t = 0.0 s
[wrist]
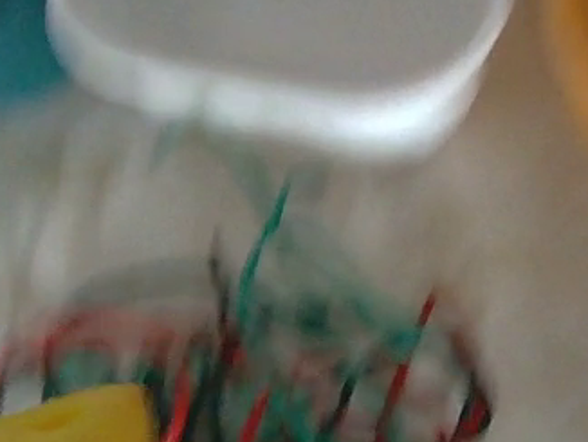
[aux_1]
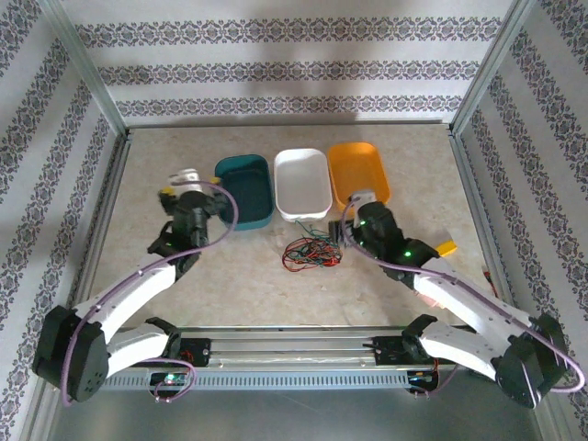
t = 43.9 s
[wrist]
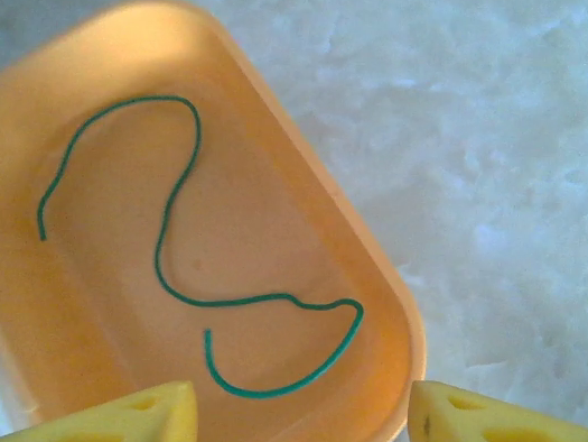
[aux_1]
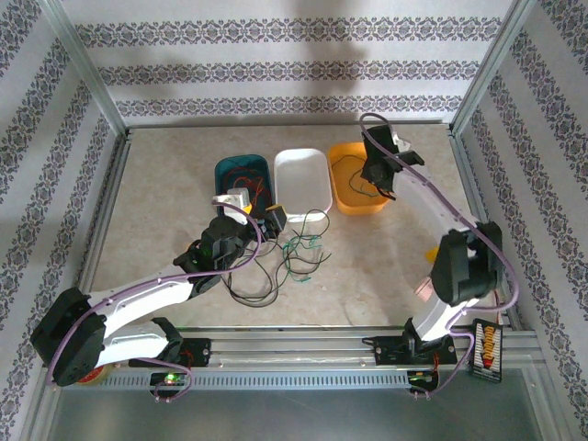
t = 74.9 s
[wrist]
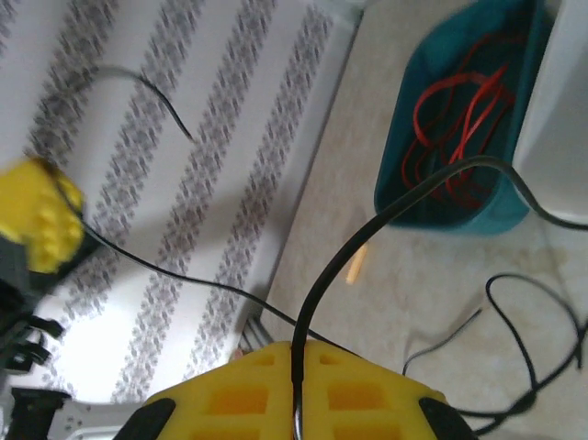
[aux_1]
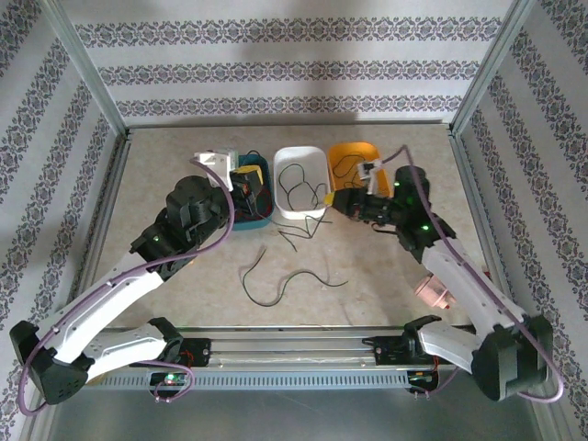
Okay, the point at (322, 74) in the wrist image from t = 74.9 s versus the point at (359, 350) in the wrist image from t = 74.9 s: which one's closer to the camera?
point at (359, 350) in the wrist image from t = 74.9 s

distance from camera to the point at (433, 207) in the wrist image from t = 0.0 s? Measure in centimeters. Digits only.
26.5

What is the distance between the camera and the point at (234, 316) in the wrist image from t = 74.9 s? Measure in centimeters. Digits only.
83.3

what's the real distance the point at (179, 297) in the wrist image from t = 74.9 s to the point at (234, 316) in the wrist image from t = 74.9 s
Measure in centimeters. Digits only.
13.4

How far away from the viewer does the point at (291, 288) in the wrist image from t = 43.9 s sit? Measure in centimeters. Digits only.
24.8

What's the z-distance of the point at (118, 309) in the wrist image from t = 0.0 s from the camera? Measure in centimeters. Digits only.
28.2

